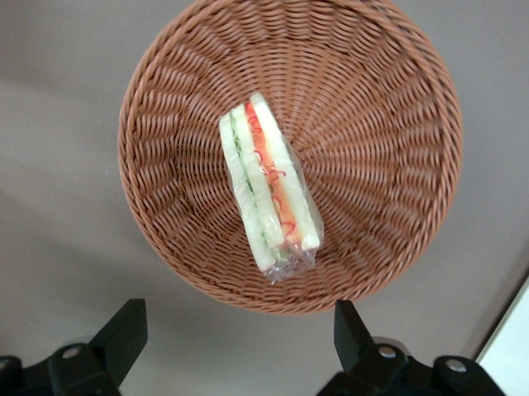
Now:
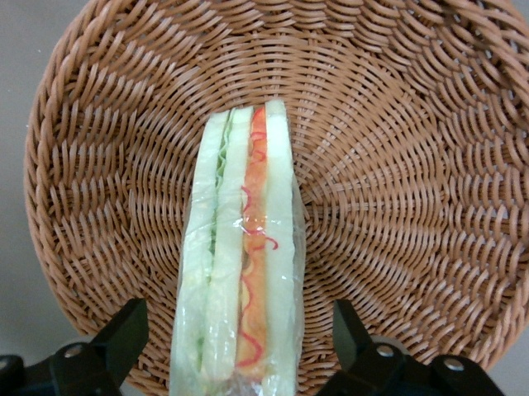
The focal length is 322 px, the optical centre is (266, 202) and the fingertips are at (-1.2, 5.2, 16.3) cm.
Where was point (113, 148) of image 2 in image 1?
[167, 163]
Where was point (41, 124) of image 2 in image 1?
[126, 161]
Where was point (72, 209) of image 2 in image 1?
[158, 209]
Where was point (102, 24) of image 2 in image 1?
[142, 91]
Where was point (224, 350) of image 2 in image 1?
[276, 231]
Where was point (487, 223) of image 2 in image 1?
[420, 160]
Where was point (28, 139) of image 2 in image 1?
[121, 173]
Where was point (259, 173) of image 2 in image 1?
[261, 139]
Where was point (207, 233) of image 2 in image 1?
[244, 182]
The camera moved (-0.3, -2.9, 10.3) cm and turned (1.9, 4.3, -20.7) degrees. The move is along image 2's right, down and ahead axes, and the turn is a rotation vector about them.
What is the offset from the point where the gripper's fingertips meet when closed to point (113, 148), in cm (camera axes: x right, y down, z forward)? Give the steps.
In image 1: (167, 163)
Lens distortion: small
Without the rotation = (167, 163) rotated by (-1.9, -4.3, 20.7) degrees = (160, 135)
Shift in x = 160 − 113 = 47 px
Pixels from centre = 160 − 266 = -106 px
Depth = (focal length × move right − pixels from centre × move ahead) ÷ shift = (322 × (-0.3) − (-106) × 10.3) ÷ 47 = (-96.6 − (-1091.8)) ÷ 47 = 995.2 ÷ 47 = 21.2 cm
Right of the camera = (x − centre x) × depth ÷ focal length = (113 − 266) × 21.2 ÷ 322 = -10.1 cm
Down from the camera = (y − centre y) × depth ÷ focal length = (148 − 202) × 21.2 ÷ 322 = -3.6 cm
Offset = (right, down, depth) − fingertips = (-10.1, -3.6, 21.2) − (-1.2, 5.2, 16.3) = (-8.9, -8.8, 4.9) cm
Would closing now pinch that exact spot? no
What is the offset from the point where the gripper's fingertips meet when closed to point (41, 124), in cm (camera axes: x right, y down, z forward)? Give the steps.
In image 1: (126, 161)
Lens distortion: small
Without the rotation = (126, 161) rotated by (-1.9, -4.3, 20.7) degrees = (120, 118)
Shift in x = 120 − 41 = 79 px
Pixels from centre = 120 − 266 = -146 px
Depth = (focal length × move right − pixels from centre × move ahead) ÷ shift = (322 × (-0.3) − (-146) × 10.3) ÷ 79 = (-96.6 − (-1503.8)) ÷ 79 = 1407.2 ÷ 79 = 17.8 cm
Right of the camera ≈ -12.6 cm
Down from the camera ≈ -4.4 cm
Offset = (right, down, depth) − fingertips = (-12.6, -4.4, 17.8) − (-1.2, 5.2, 16.3) = (-11.4, -9.6, 1.5) cm
Would closing now pinch that exact spot? no
